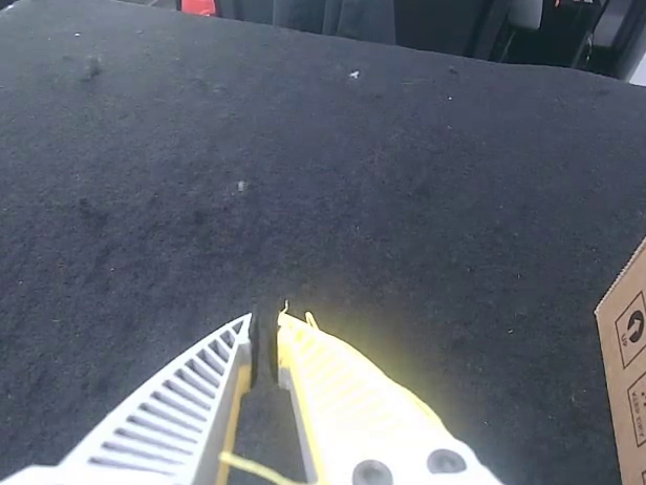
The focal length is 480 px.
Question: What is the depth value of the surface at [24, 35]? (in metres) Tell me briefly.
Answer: 0.494 m.

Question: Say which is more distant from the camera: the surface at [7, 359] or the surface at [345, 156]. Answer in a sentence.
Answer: The surface at [345, 156] is the farther one.

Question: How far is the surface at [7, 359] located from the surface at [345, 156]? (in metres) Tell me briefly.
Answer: Just about 0.252 m.

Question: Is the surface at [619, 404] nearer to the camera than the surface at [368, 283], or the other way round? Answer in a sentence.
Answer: That's the surface at [619, 404].

